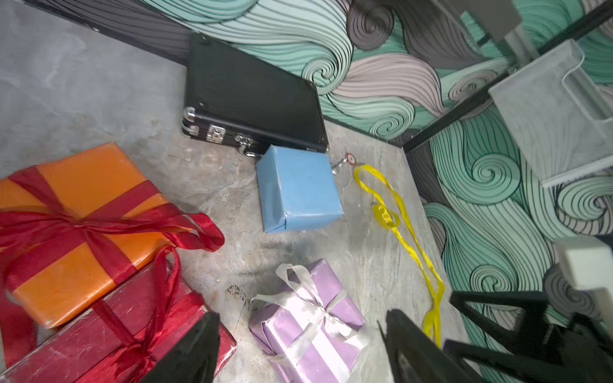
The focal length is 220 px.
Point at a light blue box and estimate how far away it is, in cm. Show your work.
Pixel: (298, 192)
Opposite edges: (294, 149), (304, 229)
Size in pixels = sqrt((304 - 294)^2 + (229 - 149)^2) = 81 px
True size: about 14.3 cm
Depth = focal length * true size / size in pixels = 220 * 14.3 / 81 = 38.8 cm
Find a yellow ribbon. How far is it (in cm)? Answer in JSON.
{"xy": [388, 218], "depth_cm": 60.8}
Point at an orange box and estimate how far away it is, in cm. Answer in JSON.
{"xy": [94, 177], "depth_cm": 23.5}
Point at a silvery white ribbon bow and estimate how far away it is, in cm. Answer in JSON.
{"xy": [303, 304], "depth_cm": 30.1}
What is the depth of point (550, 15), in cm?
48.1
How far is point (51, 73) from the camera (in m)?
0.324
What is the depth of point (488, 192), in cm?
66.0
